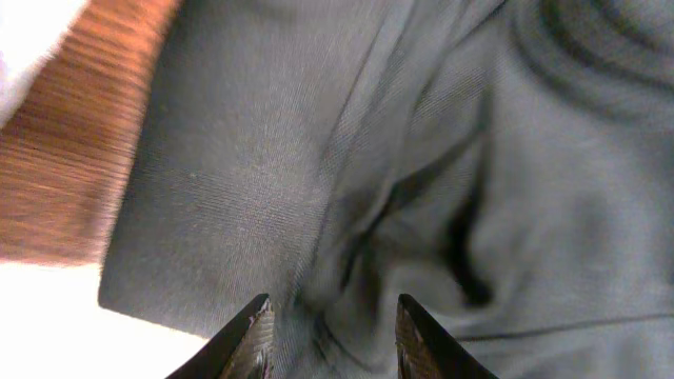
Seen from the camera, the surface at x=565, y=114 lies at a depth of 14.3 cm.
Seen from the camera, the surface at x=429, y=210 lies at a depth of 14.4 cm.
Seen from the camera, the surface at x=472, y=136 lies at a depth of 14.0 cm.
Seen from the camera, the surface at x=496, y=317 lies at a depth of 15.7 cm.
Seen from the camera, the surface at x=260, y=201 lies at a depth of 12.5 cm.
